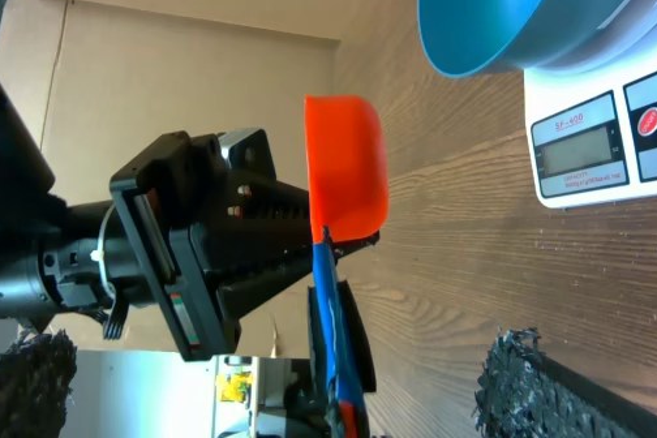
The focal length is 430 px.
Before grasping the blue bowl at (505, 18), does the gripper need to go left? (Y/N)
N.

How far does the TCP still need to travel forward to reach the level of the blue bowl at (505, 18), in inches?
10.3 in.

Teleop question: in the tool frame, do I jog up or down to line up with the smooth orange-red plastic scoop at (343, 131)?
Up.

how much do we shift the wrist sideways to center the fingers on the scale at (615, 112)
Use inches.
7.6 in to the right.

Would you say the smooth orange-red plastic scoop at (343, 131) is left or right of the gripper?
Right.

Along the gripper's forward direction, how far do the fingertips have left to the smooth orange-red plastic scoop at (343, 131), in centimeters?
8.3 cm.

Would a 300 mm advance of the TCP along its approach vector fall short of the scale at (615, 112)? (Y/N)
N.

